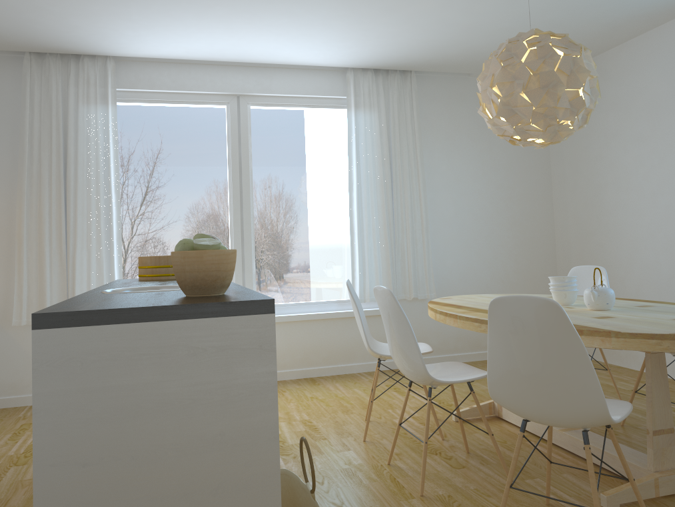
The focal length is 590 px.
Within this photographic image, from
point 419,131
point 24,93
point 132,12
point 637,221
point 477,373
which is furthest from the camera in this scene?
point 419,131

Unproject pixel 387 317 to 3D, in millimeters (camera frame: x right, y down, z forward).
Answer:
(235, 301, 2798)

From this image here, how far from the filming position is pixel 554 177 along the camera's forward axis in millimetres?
5794

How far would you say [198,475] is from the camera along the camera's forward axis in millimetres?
1563

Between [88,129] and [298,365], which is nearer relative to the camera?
[88,129]

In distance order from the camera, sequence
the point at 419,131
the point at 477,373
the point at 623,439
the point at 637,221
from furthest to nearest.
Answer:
the point at 419,131 > the point at 637,221 > the point at 623,439 > the point at 477,373

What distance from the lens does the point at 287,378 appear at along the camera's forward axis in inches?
201

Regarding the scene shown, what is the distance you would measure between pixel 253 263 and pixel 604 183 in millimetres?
3139

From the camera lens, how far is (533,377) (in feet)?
6.65

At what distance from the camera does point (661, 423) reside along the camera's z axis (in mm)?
2550

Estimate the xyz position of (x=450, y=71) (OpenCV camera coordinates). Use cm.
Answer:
(105, -170, 541)

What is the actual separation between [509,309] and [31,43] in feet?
13.3

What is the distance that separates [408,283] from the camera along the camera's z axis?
209 inches

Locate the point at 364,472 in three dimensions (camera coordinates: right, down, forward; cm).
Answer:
(13, 106, 293)

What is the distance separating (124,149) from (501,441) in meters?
3.61

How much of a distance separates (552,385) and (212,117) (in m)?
3.88

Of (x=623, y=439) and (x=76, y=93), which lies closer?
(x=623, y=439)

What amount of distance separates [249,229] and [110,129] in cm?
138

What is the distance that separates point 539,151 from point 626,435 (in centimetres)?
322

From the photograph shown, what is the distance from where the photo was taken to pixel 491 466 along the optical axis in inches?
116

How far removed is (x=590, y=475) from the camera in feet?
6.55

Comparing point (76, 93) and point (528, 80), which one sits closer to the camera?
point (528, 80)

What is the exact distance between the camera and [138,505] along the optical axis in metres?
1.52
